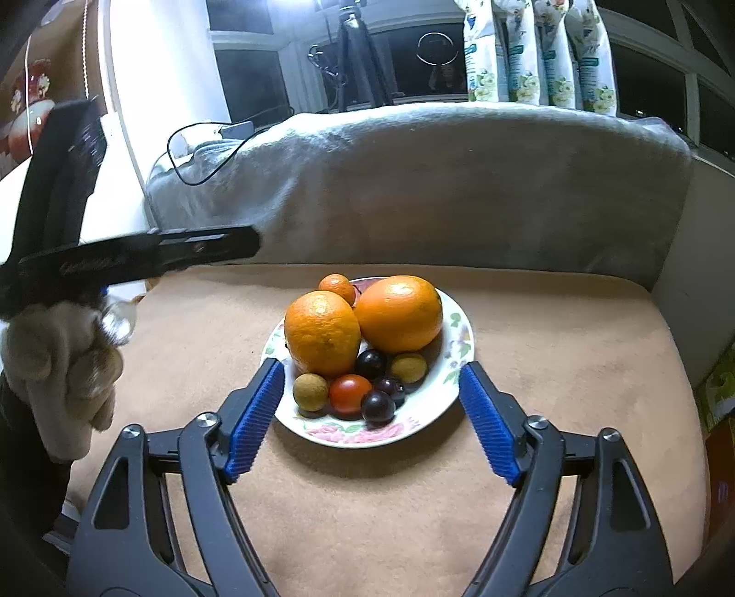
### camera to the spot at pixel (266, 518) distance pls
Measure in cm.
14.2

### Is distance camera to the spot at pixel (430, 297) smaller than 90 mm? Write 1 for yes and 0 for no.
0

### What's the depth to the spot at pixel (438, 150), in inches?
9.3

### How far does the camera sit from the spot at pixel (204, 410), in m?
0.229

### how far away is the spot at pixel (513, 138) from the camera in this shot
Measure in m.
0.204

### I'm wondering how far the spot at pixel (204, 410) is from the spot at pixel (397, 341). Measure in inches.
8.0

